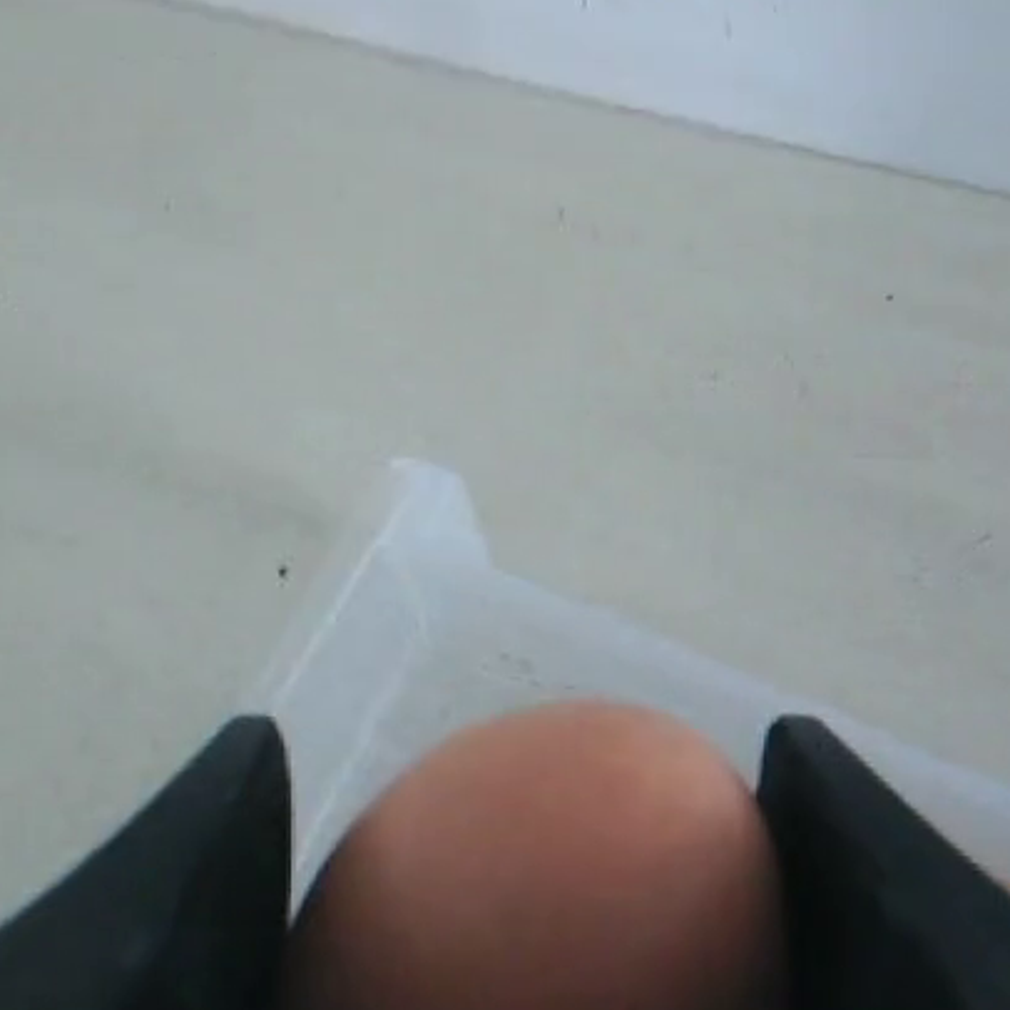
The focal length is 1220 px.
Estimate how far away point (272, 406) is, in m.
0.422
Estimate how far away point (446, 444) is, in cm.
40.4
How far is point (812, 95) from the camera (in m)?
0.418
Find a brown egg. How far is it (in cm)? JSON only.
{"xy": [538, 941], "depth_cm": 9.1}
